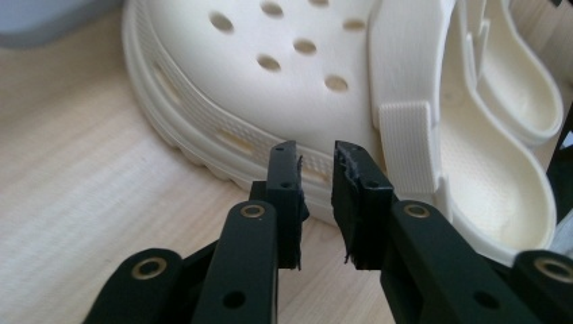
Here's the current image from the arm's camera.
the depth at the spot at [43, 131] in cm?
Answer:
13.7
Depth order question: does the spot at [447, 236] come after the spot at [141, 200] going away from the camera?
Answer:
no
What depth does the camera see the spot at [89, 68] at in cm?
Answer:
15.2
How far does the camera sit from the spot at [353, 209] in cm?
Answer:
8.3
distance from the spot at [353, 209] to the spot at [423, 66] in cm?
Answer:
6.1
what is distance between the spot at [89, 68] and the spot at [43, 131]
Report lengths in cm.
Answer:
4.0
